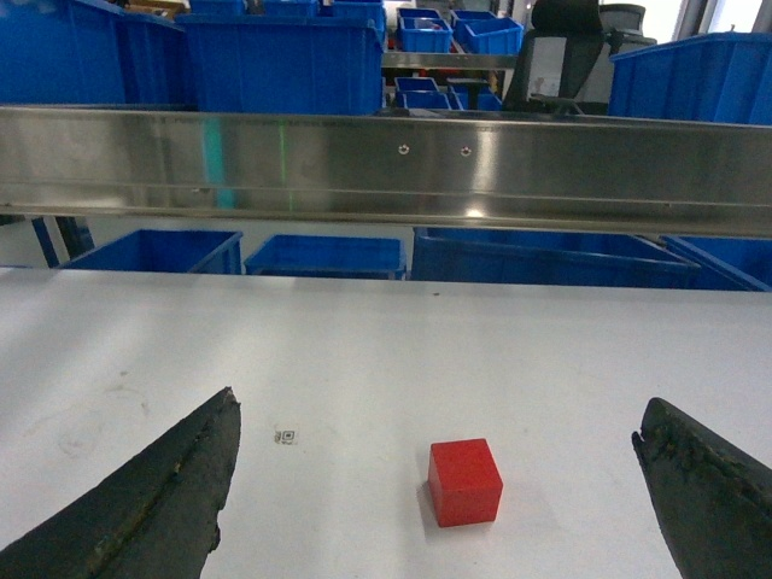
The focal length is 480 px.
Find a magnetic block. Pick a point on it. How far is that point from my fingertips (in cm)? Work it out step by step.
Where the fingertips would meet: at (438, 410), depth ~ 10.1 cm
Magnetic block: at (465, 481), depth ~ 27.5 cm
Forward = object depth - fingertip depth = 27.5 - 10.1 = 17.4 cm
Right of the fingertips ~ 3.0 cm
Down from the fingertips ~ 8.0 cm
Straight-line distance = sqrt(forward**2 + right**2 + down**2) = sqrt(17.4**2 + 3.0**2 + 8.0**2) = 19.4 cm
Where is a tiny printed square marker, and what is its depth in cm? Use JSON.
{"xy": [286, 436], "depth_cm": 34.7}
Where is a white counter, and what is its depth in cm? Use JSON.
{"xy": [363, 350], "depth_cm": 43.8}
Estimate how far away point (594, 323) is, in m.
0.49
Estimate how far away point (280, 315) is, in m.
0.48
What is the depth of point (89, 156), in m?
0.45
